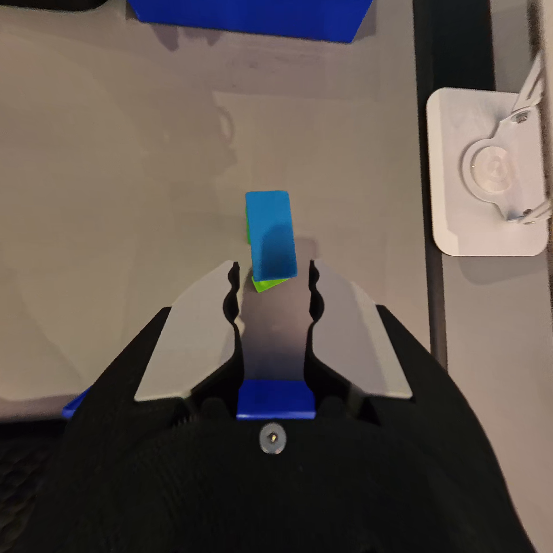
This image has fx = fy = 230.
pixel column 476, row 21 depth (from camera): 32.7 cm
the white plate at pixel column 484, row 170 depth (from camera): 30.2 cm
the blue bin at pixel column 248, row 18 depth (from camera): 27.2 cm
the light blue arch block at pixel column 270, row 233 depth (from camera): 15.9 cm
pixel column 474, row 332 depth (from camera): 30.1 cm
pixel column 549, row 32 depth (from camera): 16.9 cm
